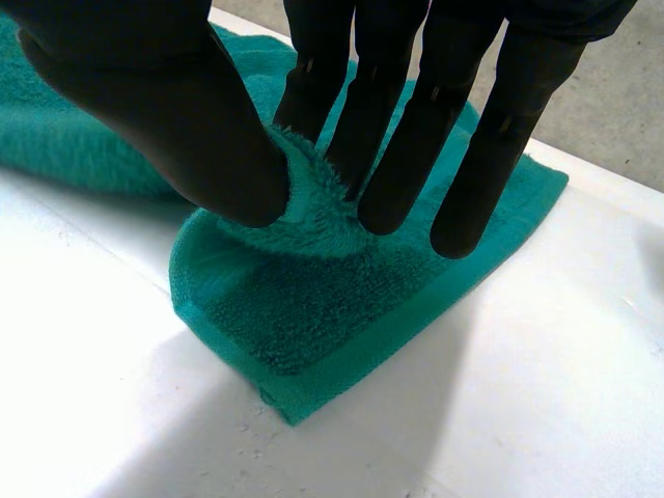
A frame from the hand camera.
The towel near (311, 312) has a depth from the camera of 15.8cm.
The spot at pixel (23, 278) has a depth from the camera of 13.8cm.
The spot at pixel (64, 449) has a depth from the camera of 10.2cm.
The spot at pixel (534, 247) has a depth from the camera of 26.1cm.
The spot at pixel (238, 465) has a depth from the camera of 10.8cm.
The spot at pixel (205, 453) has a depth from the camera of 10.8cm.
